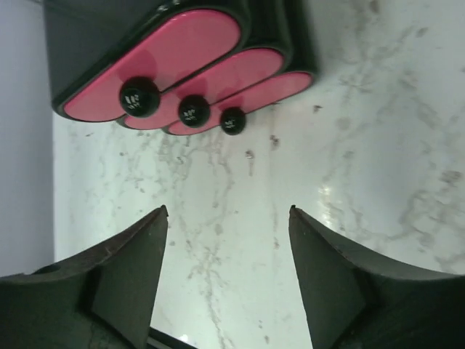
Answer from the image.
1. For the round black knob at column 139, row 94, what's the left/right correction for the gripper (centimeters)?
I'd say 6.2 cm to the left.
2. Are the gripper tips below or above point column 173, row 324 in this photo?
The gripper tips appear above point column 173, row 324 in the photo.
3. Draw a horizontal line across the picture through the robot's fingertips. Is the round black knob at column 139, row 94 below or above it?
In the picture, the round black knob at column 139, row 94 is above the robot's fingertips.
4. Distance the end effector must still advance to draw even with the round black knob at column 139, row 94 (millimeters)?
93 mm more.
